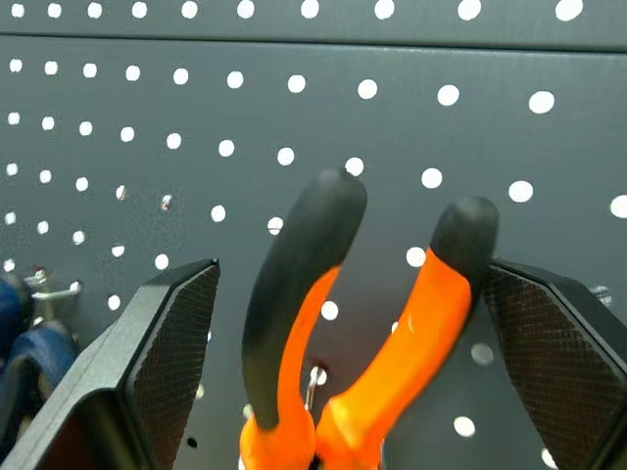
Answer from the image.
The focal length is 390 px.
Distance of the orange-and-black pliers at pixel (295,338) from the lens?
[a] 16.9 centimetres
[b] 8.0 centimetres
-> [b] 8.0 centimetres
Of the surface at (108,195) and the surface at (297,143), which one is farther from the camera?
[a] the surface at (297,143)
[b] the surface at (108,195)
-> [b] the surface at (108,195)
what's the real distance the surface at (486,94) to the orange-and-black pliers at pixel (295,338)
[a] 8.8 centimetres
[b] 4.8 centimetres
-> [a] 8.8 centimetres
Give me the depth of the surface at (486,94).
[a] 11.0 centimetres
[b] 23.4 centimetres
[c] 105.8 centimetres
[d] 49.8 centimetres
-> [a] 11.0 centimetres
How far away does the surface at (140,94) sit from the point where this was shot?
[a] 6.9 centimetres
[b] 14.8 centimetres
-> [b] 14.8 centimetres
